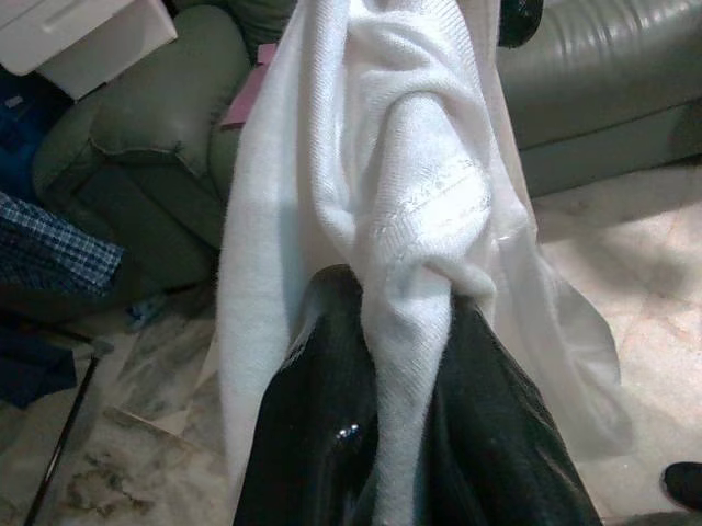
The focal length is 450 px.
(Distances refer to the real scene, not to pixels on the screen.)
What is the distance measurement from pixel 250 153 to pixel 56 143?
3.338 feet

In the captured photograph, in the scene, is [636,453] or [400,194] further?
[636,453]

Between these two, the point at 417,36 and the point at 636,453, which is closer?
the point at 417,36

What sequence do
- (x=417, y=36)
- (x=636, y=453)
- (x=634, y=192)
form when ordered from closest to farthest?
(x=417, y=36) < (x=636, y=453) < (x=634, y=192)

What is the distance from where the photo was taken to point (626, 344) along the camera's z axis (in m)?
0.819

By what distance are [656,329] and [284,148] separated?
934 millimetres

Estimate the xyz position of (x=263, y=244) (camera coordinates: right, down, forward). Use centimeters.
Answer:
(-2.0, -0.4, 10.0)

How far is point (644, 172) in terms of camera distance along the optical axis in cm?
99.2

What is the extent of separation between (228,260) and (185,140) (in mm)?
854

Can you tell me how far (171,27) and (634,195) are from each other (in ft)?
3.724

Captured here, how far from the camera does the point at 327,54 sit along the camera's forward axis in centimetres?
9.6

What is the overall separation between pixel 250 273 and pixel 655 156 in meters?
1.101

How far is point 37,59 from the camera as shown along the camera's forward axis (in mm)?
906

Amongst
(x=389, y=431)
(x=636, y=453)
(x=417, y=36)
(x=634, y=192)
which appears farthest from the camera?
(x=634, y=192)

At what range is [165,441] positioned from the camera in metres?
1.002

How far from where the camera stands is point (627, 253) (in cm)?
90.9

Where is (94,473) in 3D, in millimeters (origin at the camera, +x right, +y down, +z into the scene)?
(-608, 501, 1026)

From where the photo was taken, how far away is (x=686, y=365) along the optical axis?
76.7 cm

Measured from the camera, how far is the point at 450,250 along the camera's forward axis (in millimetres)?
64

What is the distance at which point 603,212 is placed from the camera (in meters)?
0.977

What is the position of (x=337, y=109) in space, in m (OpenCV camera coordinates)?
(-0.004, -0.032, 0.093)

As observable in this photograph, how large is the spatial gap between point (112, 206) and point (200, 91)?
320mm

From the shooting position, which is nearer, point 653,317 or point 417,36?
point 417,36
